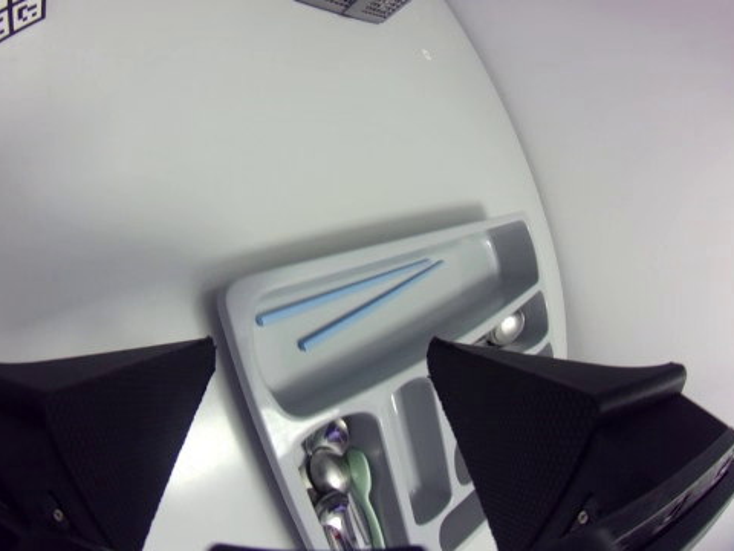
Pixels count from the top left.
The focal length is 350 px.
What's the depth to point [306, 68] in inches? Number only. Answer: 10.5
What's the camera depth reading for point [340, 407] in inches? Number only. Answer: 7.4
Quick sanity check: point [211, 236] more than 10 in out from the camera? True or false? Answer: False
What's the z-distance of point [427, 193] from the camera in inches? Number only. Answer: 13.7
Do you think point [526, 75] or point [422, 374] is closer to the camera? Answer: point [422, 374]
